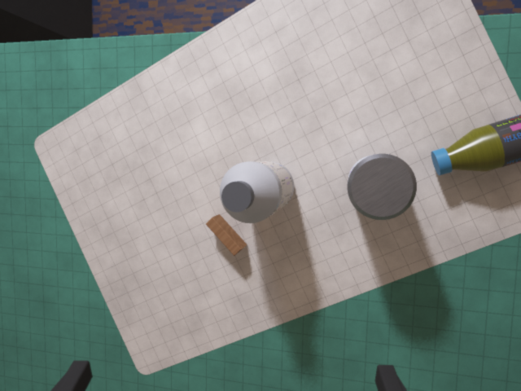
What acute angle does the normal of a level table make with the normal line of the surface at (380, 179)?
roughly 0 degrees
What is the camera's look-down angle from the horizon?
roughly 76 degrees
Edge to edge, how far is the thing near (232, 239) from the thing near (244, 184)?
roughly 5 centimeters
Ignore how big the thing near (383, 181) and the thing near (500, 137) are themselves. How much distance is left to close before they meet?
roughly 4 centimeters
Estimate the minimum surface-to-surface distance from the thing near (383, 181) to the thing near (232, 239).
roughly 16 centimeters
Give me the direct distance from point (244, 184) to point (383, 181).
roughly 14 centimeters
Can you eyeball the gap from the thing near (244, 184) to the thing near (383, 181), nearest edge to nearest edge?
roughly 7 centimeters
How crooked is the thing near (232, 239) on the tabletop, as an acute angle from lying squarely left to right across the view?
roughly 46 degrees
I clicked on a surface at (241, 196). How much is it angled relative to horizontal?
roughly 0 degrees
